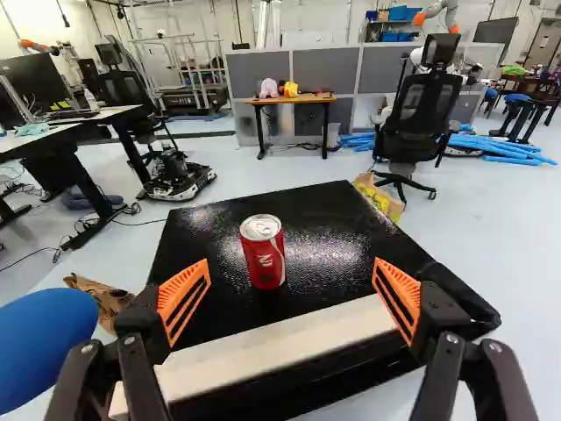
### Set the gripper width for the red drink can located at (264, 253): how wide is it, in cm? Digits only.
5

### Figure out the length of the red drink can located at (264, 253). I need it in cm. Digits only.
11

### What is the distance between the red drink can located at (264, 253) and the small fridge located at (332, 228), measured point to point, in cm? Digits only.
20

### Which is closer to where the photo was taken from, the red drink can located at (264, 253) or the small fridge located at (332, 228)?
red drink can

